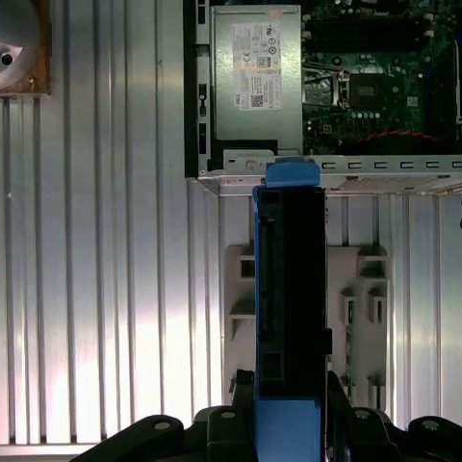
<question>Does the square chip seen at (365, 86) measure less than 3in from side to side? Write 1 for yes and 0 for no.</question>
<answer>1</answer>
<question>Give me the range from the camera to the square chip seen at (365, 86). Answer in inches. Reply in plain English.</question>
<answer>Its depth is about 19in.</answer>
